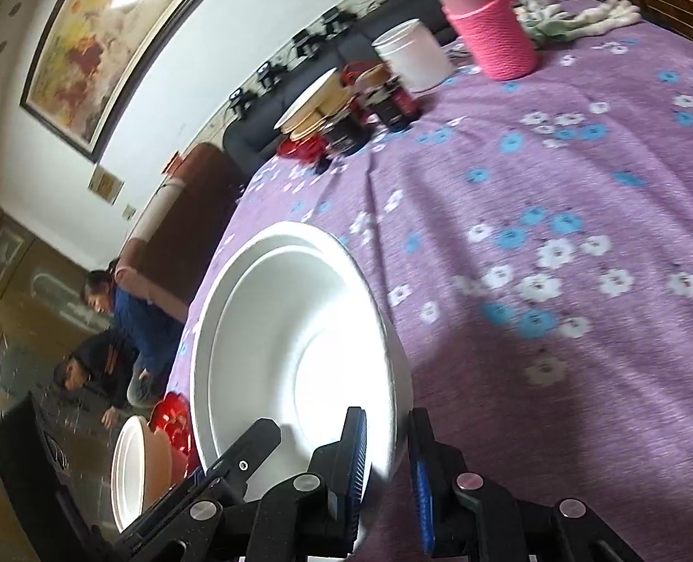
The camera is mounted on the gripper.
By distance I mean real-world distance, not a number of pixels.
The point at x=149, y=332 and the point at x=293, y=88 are 134 cm apart.
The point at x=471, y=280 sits 22 cm from the camera.
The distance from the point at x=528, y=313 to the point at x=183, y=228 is 165 cm.
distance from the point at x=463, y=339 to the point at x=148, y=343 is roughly 169 cm
